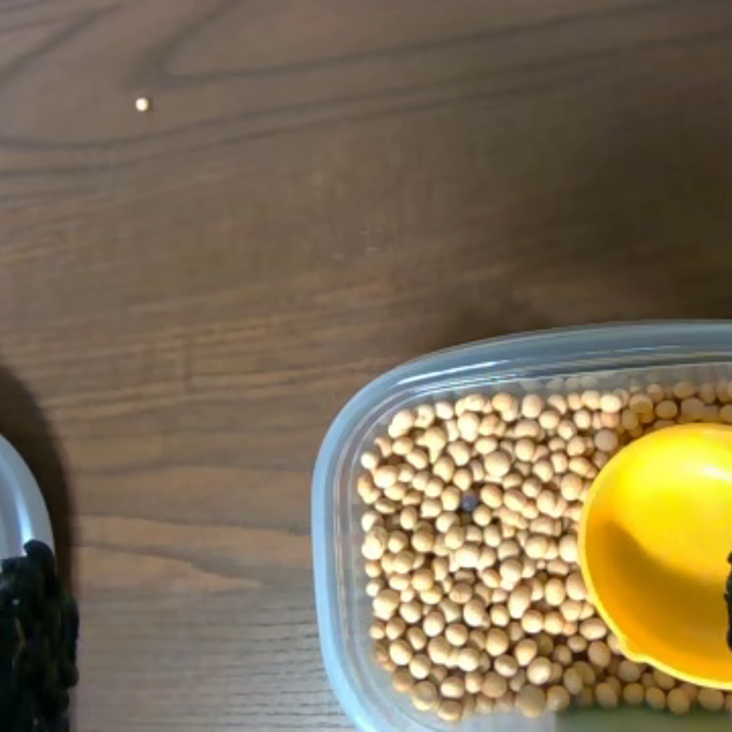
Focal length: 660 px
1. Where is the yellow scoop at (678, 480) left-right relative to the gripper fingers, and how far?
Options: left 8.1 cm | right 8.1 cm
right 8.1 cm
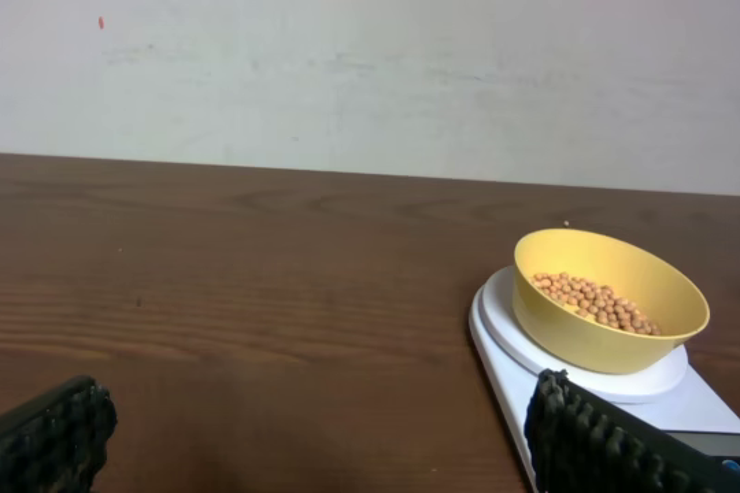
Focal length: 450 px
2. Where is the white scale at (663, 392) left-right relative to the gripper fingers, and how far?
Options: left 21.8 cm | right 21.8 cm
right 21.8 cm
